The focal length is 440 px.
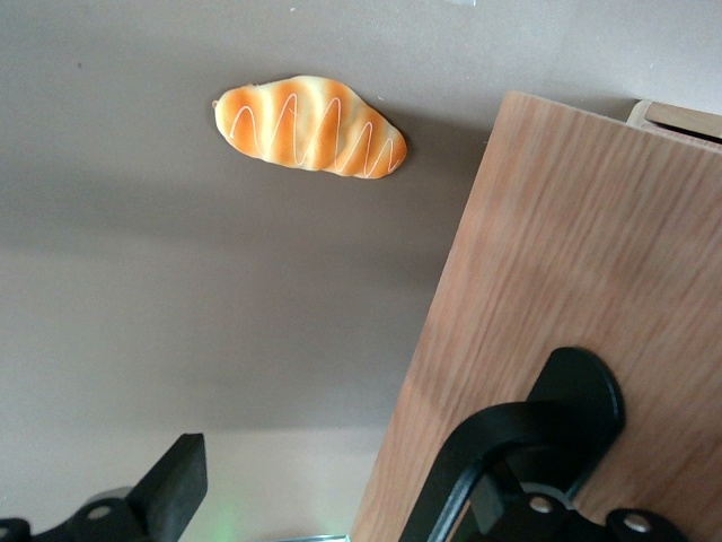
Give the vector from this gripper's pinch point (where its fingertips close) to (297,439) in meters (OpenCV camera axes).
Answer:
(-0.063, 0.127, 0.321)

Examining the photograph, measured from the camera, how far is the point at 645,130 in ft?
0.395

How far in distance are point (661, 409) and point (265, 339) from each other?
1.108 ft

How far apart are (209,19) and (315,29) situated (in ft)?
0.217

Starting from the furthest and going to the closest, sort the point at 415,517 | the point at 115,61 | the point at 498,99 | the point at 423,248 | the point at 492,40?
the point at 423,248
the point at 498,99
the point at 492,40
the point at 115,61
the point at 415,517

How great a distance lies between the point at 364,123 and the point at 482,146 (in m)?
0.114

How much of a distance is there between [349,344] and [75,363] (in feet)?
0.784

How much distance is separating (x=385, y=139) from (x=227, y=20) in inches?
4.88

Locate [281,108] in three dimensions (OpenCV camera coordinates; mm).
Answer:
(-53, -106, 275)

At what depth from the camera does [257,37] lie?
0.922 feet

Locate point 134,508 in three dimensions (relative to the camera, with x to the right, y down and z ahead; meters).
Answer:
(-0.058, 0.058, 0.110)

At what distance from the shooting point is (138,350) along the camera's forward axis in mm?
377

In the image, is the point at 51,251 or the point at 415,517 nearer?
the point at 415,517

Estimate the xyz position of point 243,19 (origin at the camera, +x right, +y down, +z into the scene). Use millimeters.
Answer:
(-77, -163, 274)

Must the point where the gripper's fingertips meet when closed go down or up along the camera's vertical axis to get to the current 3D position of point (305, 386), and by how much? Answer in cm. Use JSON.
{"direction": "down", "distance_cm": 5.9}

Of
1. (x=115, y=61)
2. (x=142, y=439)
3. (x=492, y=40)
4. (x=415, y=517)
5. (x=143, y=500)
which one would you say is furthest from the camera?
(x=142, y=439)

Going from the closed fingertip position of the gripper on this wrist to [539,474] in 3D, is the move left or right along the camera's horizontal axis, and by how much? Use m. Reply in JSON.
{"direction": "right", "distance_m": 0.065}

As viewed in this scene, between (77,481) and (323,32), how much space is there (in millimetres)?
477

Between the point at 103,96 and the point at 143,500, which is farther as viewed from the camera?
the point at 103,96

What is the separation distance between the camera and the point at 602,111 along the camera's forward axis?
369mm

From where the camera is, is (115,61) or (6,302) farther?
(6,302)

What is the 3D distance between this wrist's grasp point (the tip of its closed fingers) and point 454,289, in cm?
8.0

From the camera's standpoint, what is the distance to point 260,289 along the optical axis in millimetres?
376

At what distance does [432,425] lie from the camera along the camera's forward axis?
20.7 centimetres

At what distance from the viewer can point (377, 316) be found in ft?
1.382

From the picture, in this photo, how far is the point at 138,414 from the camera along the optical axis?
0.414 m

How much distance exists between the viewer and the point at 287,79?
0.286 metres
